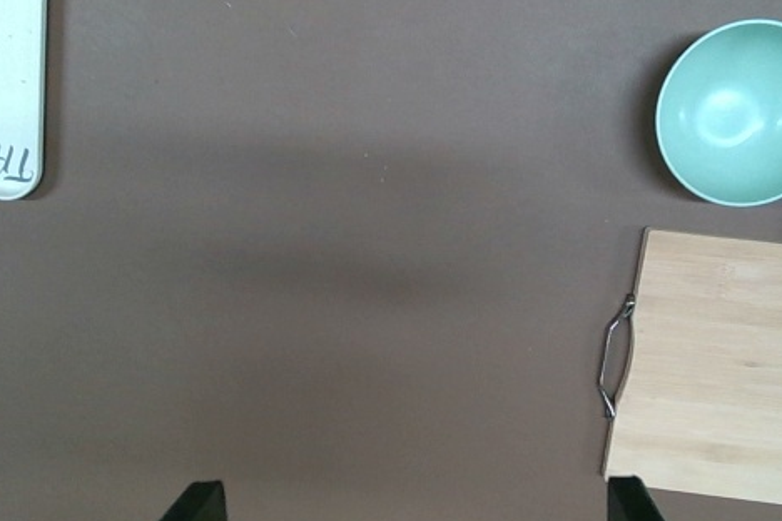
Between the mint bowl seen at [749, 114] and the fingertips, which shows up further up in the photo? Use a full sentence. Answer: The mint bowl seen at [749, 114] is further up in the photo.
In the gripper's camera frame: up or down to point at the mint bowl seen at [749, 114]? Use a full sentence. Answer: In the wrist camera image, pointing straight at the mint bowl requires the gripper to move up.
